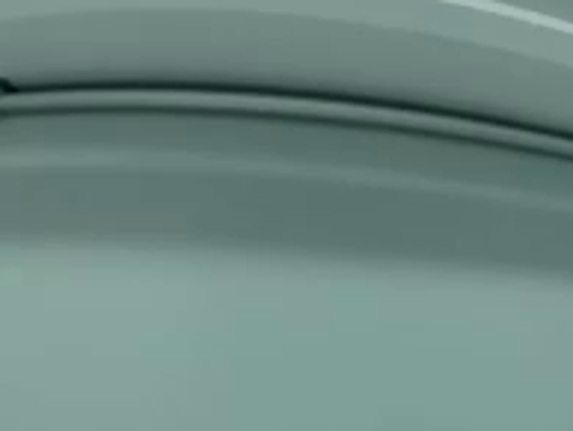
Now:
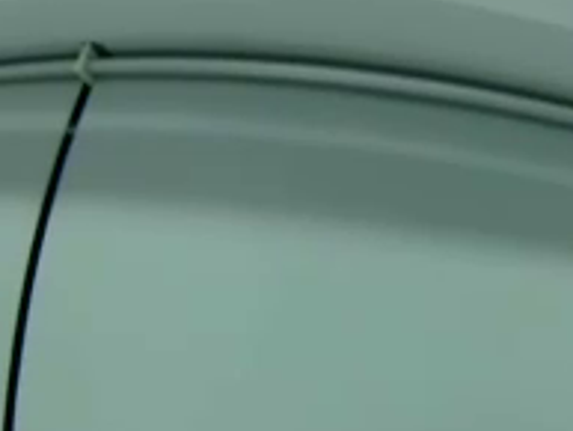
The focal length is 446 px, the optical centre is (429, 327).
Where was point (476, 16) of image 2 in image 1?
[387, 36]
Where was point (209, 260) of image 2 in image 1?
[124, 298]
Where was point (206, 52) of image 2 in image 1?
[116, 81]
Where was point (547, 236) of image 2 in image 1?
[470, 253]
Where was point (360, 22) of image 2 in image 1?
[271, 46]
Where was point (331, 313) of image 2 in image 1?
[253, 346]
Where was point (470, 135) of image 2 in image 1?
[387, 156]
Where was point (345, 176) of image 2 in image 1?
[261, 204]
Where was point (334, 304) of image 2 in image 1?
[255, 337]
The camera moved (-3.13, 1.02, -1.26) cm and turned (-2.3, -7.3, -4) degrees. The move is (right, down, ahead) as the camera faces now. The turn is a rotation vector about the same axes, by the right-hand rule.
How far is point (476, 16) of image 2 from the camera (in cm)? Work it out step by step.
Same point in image 1: (387, 36)
Lens distortion: too large to triangulate
Estimated depth: about 70.1 cm
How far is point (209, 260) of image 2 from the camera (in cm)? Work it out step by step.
Same point in image 1: (124, 298)
Lens distortion: too large to triangulate
Estimated depth: about 76.9 cm
